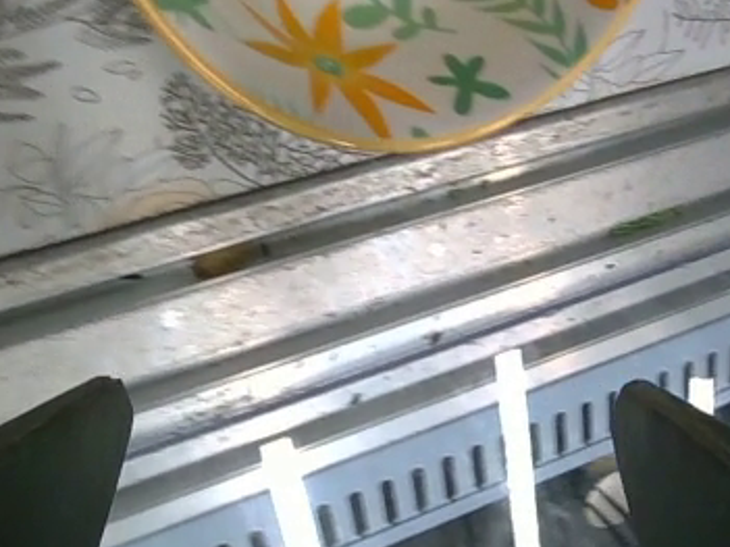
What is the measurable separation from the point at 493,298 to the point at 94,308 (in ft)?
0.388

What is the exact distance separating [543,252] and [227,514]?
12.7cm

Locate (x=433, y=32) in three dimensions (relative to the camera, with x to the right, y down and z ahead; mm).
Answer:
(16, -55, 187)

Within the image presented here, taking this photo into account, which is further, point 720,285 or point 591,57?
point 720,285

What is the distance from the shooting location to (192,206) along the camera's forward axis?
211mm

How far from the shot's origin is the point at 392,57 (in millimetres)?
181

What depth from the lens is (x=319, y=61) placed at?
0.171 metres

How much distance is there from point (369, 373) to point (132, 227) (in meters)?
0.083

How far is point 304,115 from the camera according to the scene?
15.4cm

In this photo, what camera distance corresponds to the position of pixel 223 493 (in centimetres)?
24.0

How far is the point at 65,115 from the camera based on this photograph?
190mm

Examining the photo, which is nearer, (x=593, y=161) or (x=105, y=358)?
(x=105, y=358)

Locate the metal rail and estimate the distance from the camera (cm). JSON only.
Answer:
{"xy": [404, 308], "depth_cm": 24.3}

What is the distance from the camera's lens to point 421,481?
0.266m

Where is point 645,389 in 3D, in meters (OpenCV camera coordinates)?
(0.049, 0.020, 0.138)

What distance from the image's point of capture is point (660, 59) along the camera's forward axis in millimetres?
246

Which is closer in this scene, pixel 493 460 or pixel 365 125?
pixel 365 125

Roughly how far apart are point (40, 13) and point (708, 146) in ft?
0.668
